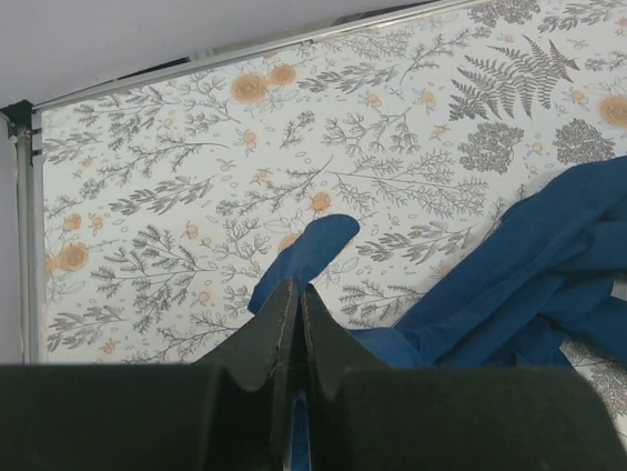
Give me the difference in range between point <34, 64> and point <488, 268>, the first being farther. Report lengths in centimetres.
~10.0 cm
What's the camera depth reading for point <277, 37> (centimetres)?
~51.7 cm
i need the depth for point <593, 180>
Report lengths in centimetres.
~37.2 cm
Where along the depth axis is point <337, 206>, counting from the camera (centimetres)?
~42.4 cm
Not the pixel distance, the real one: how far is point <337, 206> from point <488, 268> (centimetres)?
~14.7 cm
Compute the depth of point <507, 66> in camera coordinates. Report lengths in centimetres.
~47.7 cm
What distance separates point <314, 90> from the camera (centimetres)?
~47.6 cm
